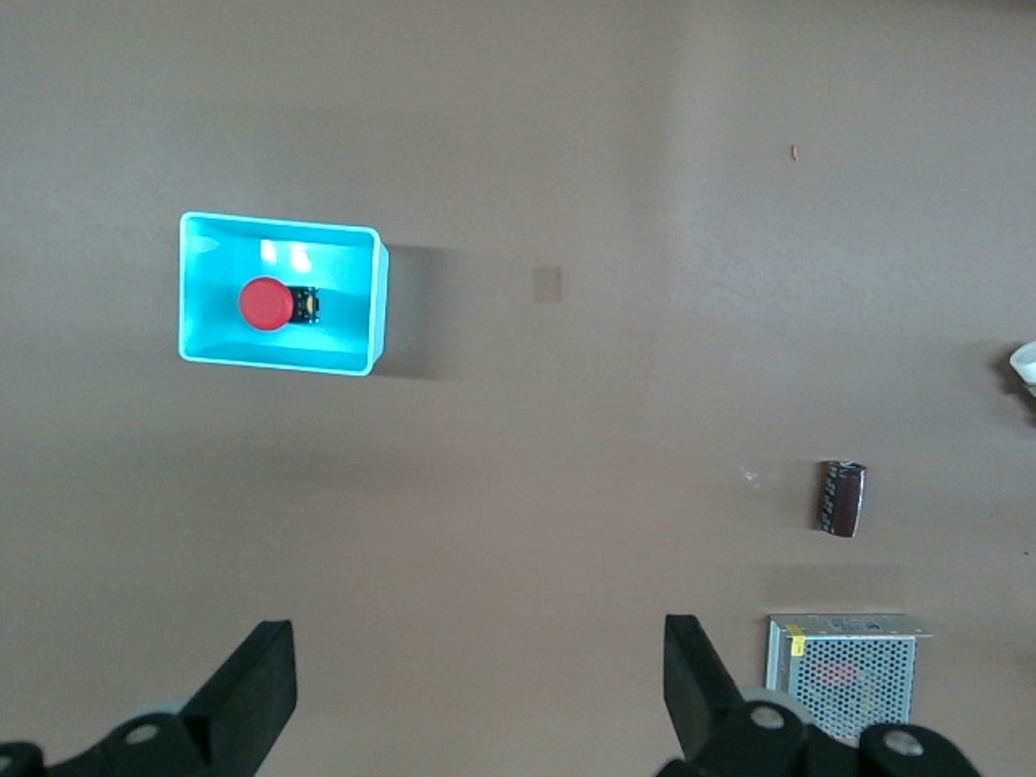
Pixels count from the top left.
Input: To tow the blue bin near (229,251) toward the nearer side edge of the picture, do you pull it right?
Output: No
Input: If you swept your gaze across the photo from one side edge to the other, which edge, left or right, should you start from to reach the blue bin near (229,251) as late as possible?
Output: Right
